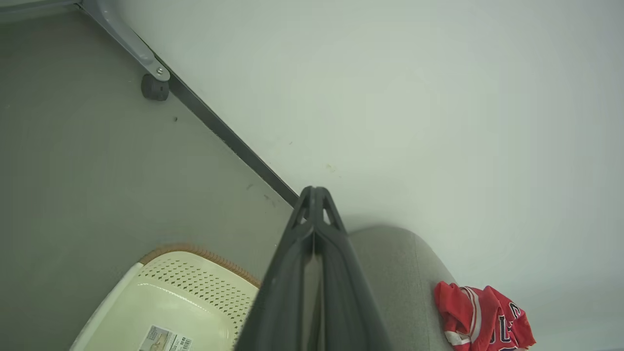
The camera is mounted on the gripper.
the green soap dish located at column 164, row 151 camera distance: No green soap dish in this image.
